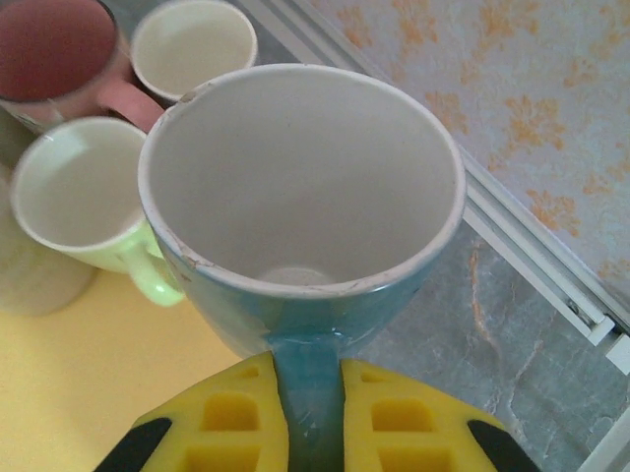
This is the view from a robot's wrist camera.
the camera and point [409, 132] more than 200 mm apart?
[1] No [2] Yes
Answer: [1] No
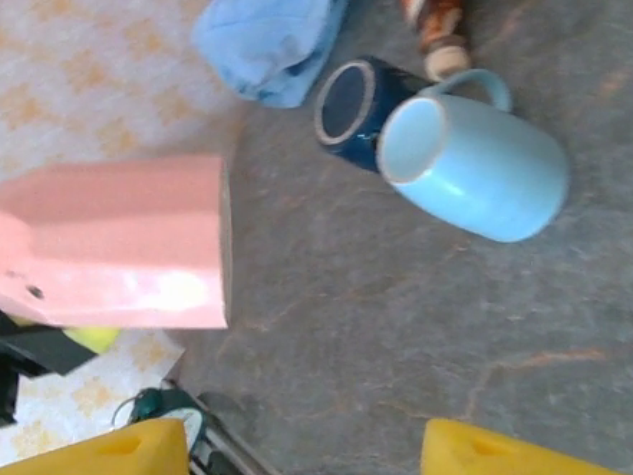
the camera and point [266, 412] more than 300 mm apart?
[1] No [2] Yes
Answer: [2] Yes
